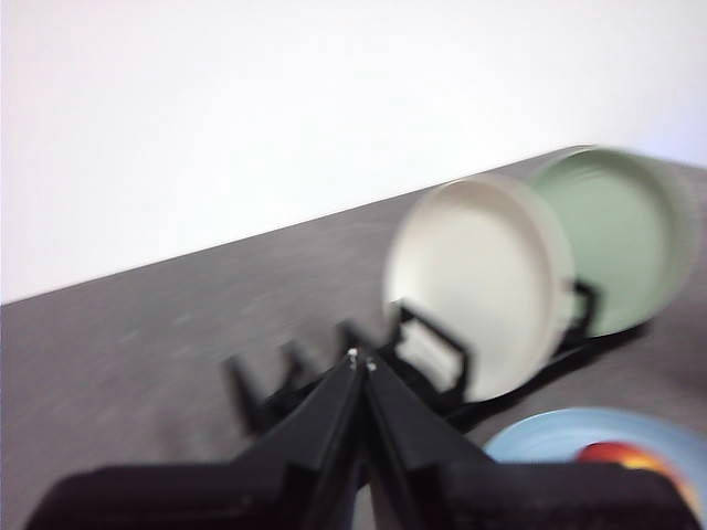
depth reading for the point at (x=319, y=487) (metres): 0.07
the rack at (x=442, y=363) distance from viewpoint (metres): 0.46
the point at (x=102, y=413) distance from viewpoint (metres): 0.48
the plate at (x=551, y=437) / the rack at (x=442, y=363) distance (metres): 0.11
